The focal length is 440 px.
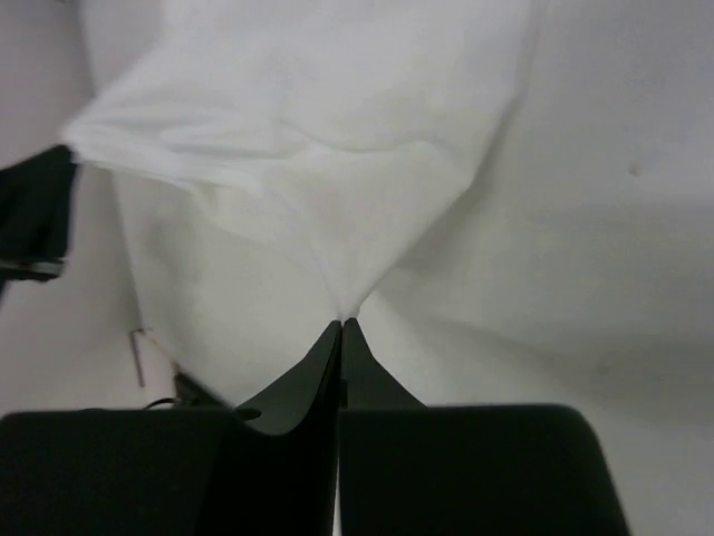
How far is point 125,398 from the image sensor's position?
2.284 feet

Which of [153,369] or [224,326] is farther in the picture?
[153,369]

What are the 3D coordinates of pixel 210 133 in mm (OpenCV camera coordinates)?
(-93, -87, 273)

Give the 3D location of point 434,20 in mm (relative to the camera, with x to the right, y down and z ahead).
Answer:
(28, -92, 160)

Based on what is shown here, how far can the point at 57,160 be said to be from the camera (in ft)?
0.98

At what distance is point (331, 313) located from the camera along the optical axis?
251 mm

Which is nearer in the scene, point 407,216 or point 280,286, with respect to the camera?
point 407,216

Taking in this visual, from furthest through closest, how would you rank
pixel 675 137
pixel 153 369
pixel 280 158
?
pixel 153 369 → pixel 280 158 → pixel 675 137

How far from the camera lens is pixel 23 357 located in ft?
1.99

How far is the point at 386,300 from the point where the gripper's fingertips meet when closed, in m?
0.07

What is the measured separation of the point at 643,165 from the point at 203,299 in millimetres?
375

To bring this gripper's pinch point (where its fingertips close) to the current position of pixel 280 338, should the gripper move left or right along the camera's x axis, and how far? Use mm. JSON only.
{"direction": "left", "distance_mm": 50}

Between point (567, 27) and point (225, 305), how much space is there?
1.038 ft

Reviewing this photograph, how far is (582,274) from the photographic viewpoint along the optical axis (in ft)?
0.45

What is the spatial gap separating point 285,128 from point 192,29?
117 mm

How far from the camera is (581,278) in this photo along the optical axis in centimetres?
13.8

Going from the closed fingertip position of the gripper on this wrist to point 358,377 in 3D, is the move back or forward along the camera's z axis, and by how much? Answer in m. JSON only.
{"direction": "back", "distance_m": 0.055}

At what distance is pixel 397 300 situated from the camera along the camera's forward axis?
20.7cm

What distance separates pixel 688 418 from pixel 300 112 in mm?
206

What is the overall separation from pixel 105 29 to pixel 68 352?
445mm

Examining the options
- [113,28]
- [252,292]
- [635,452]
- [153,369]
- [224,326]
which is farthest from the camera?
[153,369]

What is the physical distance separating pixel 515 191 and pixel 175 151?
22.7 cm

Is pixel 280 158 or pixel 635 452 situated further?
pixel 280 158

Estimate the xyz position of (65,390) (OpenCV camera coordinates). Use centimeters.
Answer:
(-43.4, 17.5, 64.1)

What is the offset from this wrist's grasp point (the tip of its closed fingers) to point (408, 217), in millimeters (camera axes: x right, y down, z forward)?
(26, -42, 37)

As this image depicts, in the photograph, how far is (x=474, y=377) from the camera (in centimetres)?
18.0

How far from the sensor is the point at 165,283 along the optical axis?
501 millimetres
